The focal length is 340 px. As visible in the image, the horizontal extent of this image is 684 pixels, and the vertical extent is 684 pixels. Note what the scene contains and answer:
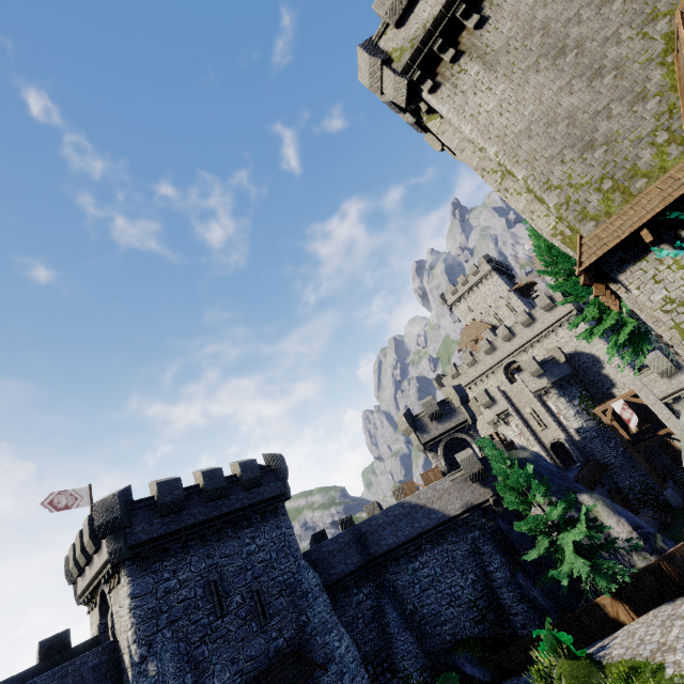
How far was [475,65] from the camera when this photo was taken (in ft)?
42.3

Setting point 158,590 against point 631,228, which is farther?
point 158,590

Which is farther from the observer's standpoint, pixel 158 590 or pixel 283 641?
pixel 283 641

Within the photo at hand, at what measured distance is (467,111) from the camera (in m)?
13.0

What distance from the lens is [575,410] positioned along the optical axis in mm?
37156

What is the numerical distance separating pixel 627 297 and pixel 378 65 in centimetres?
1379

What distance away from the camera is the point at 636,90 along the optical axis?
9.59m

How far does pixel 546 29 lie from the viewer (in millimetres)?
11227

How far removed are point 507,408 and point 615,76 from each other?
37.1m

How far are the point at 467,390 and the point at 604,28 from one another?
143 feet

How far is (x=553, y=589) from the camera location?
69.6 feet

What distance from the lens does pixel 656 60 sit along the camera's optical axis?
931 centimetres

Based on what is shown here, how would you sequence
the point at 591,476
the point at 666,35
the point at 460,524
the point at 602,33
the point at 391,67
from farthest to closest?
the point at 591,476 → the point at 460,524 → the point at 391,67 → the point at 602,33 → the point at 666,35

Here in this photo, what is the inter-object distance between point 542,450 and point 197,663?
3694 cm

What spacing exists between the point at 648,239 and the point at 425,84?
418 inches

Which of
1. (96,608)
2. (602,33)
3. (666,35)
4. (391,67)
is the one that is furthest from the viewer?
(96,608)

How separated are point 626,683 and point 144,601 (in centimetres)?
1978

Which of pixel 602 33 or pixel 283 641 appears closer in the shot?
pixel 602 33

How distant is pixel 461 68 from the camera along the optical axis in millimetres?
13273

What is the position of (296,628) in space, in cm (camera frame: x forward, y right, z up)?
(1969, -261, -1652)

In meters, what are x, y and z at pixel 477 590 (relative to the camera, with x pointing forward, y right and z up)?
(23.70, 9.37, -17.22)

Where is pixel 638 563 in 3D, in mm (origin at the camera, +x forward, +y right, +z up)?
(20625, 17886, -13374)

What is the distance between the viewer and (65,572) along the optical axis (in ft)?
74.6
